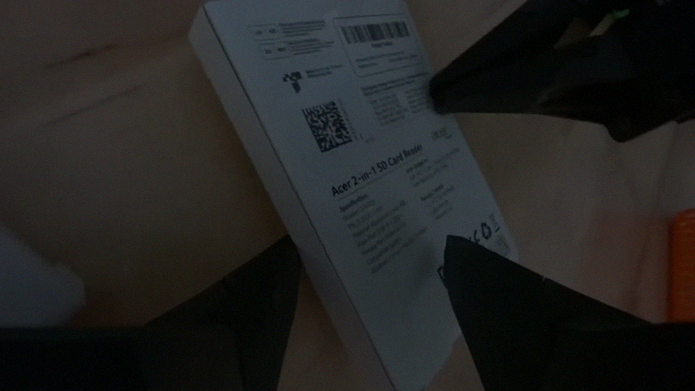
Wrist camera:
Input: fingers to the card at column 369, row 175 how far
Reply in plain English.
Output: Distance from the claw tips to the card at column 369, row 175 is estimated at 0.024 m.
